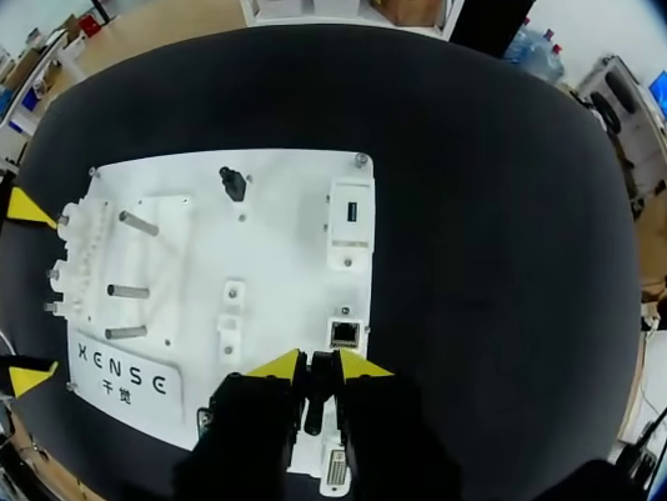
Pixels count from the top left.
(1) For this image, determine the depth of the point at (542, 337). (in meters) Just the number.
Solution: 0.168
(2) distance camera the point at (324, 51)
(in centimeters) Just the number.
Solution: 22.9
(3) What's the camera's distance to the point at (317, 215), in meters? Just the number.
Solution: 0.180
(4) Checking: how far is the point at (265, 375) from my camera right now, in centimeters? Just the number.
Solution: 8.1
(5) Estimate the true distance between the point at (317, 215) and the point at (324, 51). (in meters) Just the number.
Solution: 0.200
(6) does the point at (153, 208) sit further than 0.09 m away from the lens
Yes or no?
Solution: Yes
